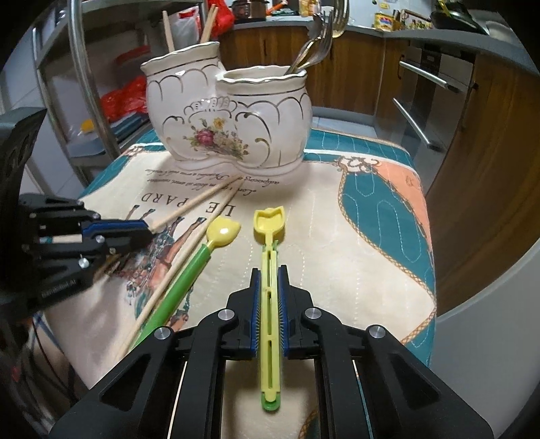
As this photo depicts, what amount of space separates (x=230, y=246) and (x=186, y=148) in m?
0.115

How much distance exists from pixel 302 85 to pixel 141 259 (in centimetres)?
19.8

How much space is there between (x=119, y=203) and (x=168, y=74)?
15.0 centimetres

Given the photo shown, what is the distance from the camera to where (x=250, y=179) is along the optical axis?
0.663ft

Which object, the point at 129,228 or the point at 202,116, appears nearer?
the point at 129,228

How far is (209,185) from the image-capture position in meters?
0.199

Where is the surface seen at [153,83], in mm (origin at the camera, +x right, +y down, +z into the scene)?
(-110, -130, 139)

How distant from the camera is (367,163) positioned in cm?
20.9

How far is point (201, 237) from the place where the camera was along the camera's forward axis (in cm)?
16.0

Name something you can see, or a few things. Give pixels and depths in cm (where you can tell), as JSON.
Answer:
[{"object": "slotted yellow utensil", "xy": [268, 233], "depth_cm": 14.6}, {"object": "cloth", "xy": [371, 215], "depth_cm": 16.4}, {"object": "white two-pot ceramic utensil holder", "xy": [229, 114], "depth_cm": 15.4}, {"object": "oven", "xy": [439, 84]}]

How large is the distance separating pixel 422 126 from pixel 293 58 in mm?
1063

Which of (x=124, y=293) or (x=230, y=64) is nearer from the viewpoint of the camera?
(x=124, y=293)

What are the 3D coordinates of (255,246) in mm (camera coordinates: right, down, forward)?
(-11, 17, 153)

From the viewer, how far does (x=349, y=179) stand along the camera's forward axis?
7.69 inches

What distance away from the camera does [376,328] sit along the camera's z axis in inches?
2.61

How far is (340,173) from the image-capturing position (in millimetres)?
203

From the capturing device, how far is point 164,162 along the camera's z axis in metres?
0.235

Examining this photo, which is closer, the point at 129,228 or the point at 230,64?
the point at 129,228
